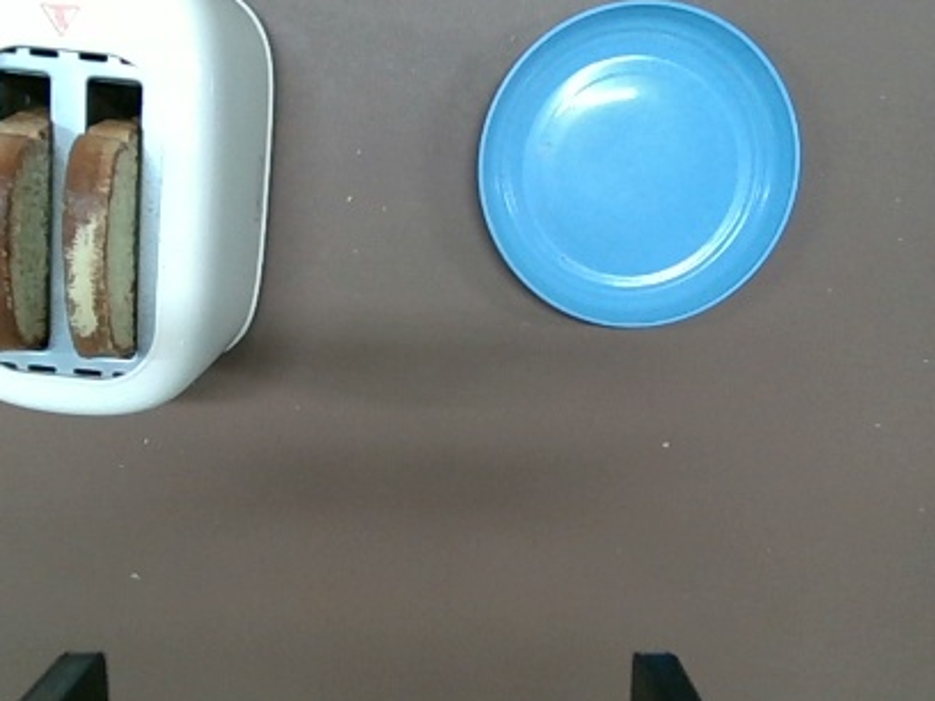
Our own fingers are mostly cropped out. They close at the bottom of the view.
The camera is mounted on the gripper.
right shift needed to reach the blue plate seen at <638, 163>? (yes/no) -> Yes.
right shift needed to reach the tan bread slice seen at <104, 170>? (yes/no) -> No.
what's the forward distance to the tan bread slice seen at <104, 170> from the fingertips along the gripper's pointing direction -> Around 21.1 centimeters to go.
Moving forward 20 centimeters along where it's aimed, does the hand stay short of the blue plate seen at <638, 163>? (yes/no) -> Yes.
